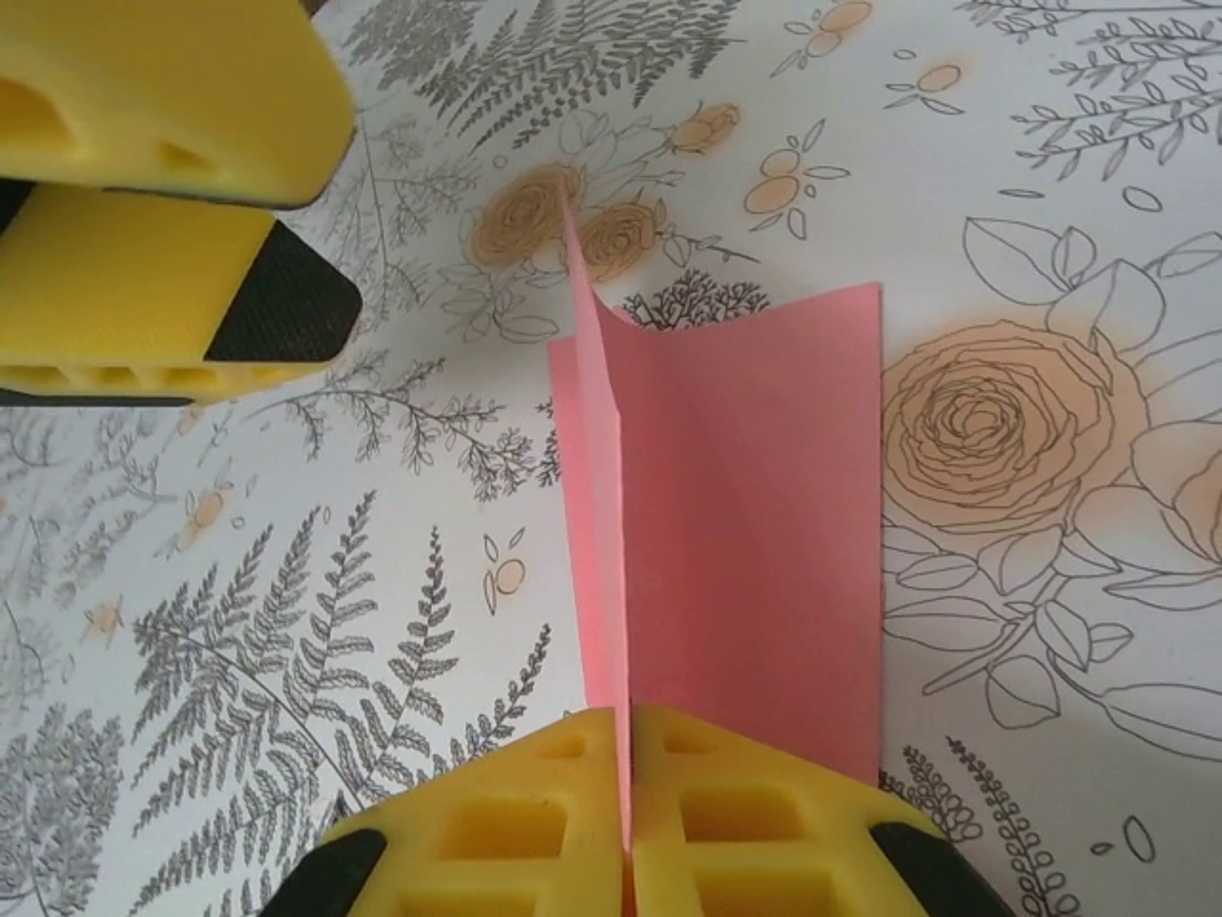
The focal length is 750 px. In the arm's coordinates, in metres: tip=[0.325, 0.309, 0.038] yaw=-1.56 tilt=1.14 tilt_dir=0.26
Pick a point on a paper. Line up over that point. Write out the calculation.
Paper: pixel (718, 444)
Spot straight below the gripper: (705, 782)
Error right in the picture: about 0.010 m
Error up in the picture: about 0.058 m
Picture right, in the arm's axes = (cos(yaw), sin(yaw)) = (cos(-1.56), sin(-1.56)) = (0.011, -1.000)
Picture up, in the arm's axes = (-sin(yaw), cos(yaw)) = (1.000, 0.011)
Move = error right * picture right + error up * picture up = 0.010 * (0.011, -1.000) + 0.058 * (1.000, 0.011) = (0.058, -0.009) m
New position = tip + move = (0.325, 0.309) + (0.058, -0.009) = (0.383, 0.300) m
Length of the move = sqrt(0.058^2 + (-0.009)^2) = 0.059 m
Lined up before the move (within 0.02 m)? 0.059 >= 0.02, so no
